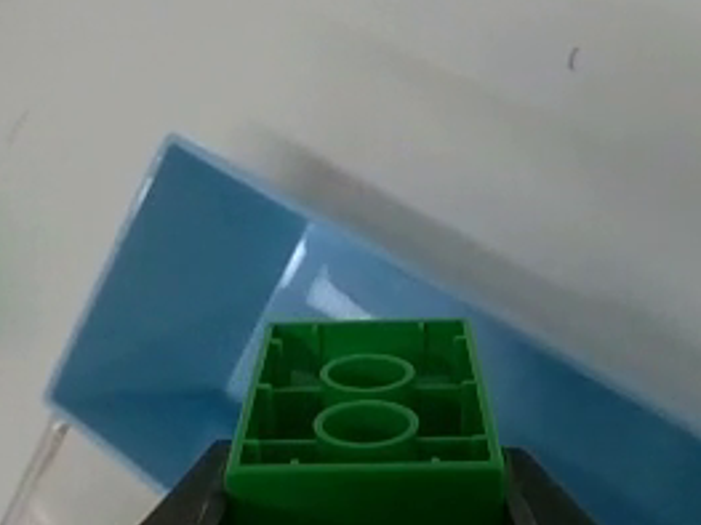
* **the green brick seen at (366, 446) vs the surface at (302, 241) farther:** the surface at (302, 241)
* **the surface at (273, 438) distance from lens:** 13.9 cm
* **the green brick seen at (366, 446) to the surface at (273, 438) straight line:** 2.0 cm
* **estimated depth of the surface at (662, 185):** 26.5 cm
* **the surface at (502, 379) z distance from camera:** 27.5 cm
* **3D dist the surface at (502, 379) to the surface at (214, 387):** 8.7 cm
